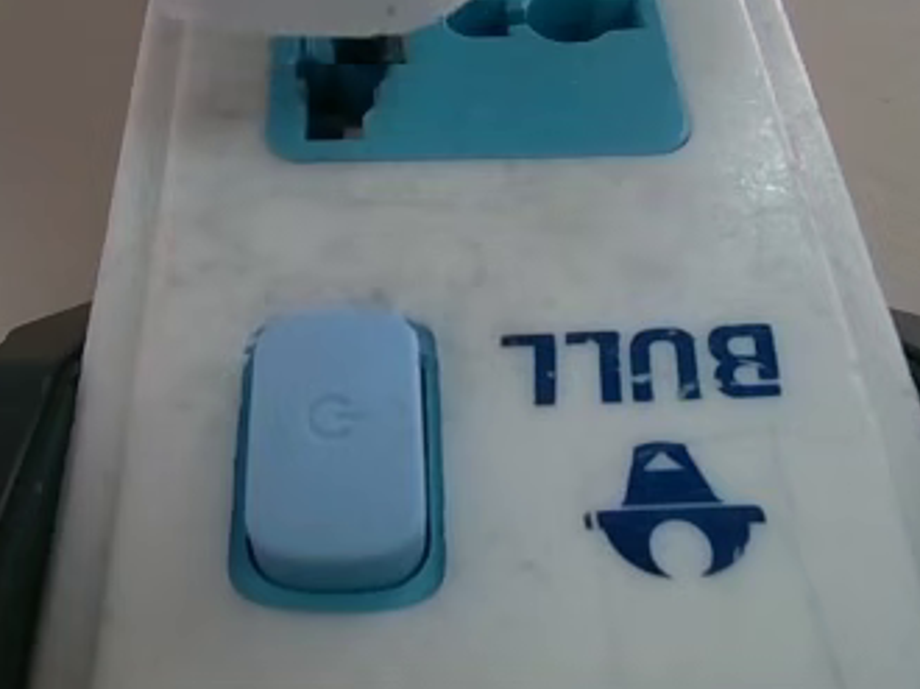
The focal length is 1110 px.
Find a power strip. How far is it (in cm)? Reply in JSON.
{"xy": [754, 682], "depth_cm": 6.2}
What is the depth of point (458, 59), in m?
0.091
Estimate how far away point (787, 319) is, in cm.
7.6
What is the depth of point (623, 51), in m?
0.091
